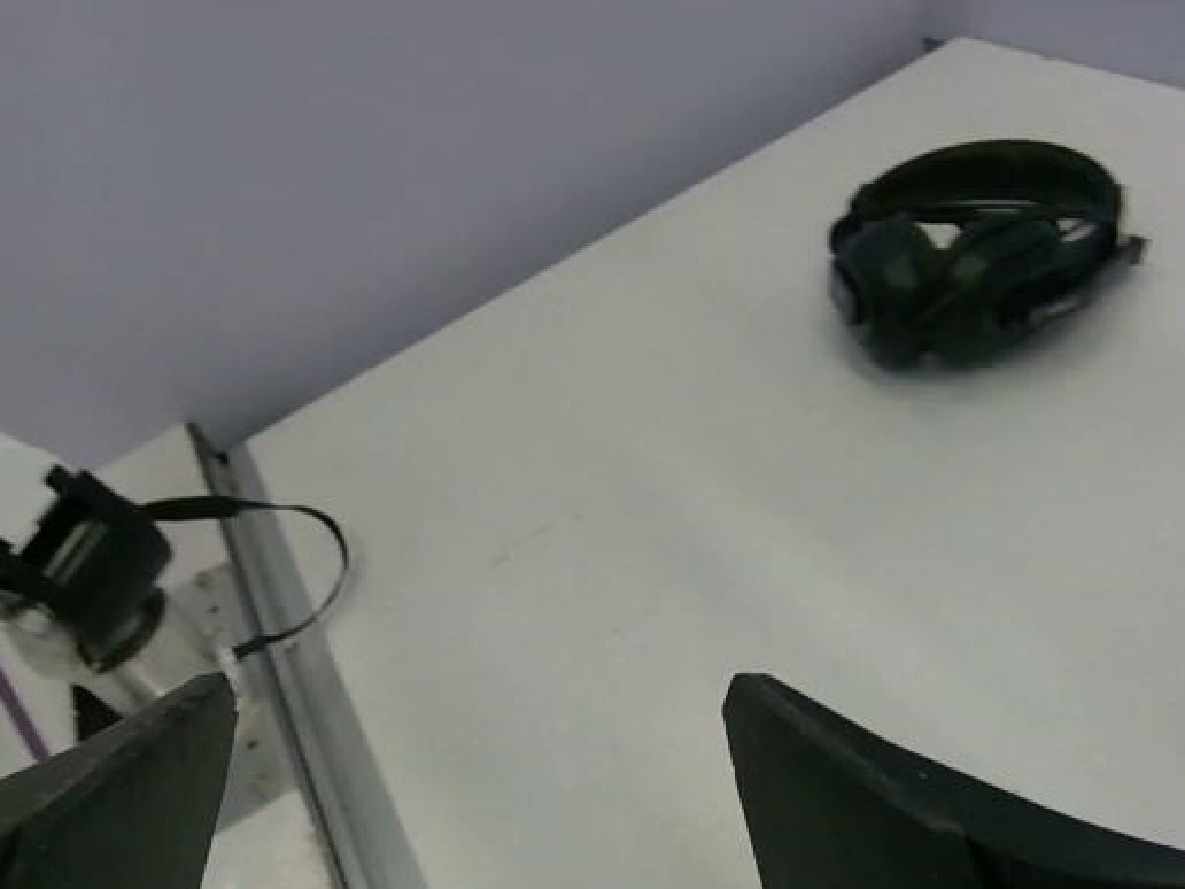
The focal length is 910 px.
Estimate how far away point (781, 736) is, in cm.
12.5
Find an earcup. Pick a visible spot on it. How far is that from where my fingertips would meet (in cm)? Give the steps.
Where the fingertips would meet: pixel (476, 699), depth: about 14.9 cm
Earcup: pixel (887, 265), depth: about 50.1 cm
Forward = object depth - fingertip depth = 50.1 - 14.9 = 35.2 cm
Right of the fingertips: about 22.5 cm
Down from the fingertips: about -18.6 cm
Distance = sqrt(forward^2 + right^2 + down^2) = sqrt(35.2^2 + 22.5^2 + (-18.6)^2) = 45.7 cm
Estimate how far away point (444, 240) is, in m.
0.735
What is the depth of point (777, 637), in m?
0.447
